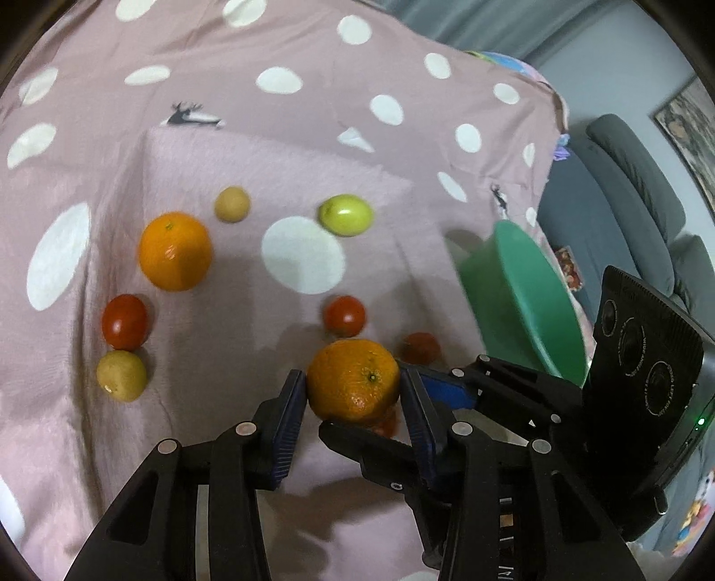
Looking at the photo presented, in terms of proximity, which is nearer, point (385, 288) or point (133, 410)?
point (133, 410)

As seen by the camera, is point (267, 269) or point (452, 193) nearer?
point (267, 269)

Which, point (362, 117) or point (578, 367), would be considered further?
point (362, 117)

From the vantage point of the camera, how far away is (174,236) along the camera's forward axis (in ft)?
0.386

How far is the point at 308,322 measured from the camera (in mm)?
183

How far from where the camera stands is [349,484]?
142 mm

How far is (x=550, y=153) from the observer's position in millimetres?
519

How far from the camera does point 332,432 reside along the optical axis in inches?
3.97

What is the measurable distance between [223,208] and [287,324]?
94mm

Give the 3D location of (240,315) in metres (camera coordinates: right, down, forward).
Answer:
(-0.071, 0.007, 0.160)

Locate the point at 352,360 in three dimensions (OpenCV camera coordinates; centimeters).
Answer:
(-0.1, 2.3, 11.2)

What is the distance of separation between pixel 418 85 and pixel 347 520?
63.4cm

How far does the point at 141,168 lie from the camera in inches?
5.33

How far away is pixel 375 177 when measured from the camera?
0.256 metres

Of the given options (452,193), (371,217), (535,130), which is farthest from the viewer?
(535,130)

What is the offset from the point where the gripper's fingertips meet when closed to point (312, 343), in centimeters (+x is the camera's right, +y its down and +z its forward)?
(-2.8, -1.0, 4.8)

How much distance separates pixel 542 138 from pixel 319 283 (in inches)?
27.96

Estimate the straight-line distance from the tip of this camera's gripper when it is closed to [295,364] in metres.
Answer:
0.051

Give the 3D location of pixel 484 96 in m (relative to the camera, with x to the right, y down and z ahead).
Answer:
(0.297, -0.480, 0.445)

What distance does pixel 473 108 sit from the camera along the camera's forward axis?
45.4 cm

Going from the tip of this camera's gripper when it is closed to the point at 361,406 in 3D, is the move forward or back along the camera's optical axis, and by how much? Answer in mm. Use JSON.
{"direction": "back", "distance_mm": 26}

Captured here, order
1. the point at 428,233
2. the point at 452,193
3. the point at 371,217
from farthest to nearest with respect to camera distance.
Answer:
the point at 452,193 > the point at 428,233 > the point at 371,217

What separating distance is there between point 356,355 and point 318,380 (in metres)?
0.019

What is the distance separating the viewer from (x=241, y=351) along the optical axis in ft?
0.496

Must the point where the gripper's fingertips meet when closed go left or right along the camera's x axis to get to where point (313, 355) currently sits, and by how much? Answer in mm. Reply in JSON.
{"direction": "left", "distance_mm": 27}

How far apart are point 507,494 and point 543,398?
72mm

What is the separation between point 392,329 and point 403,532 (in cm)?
14.9
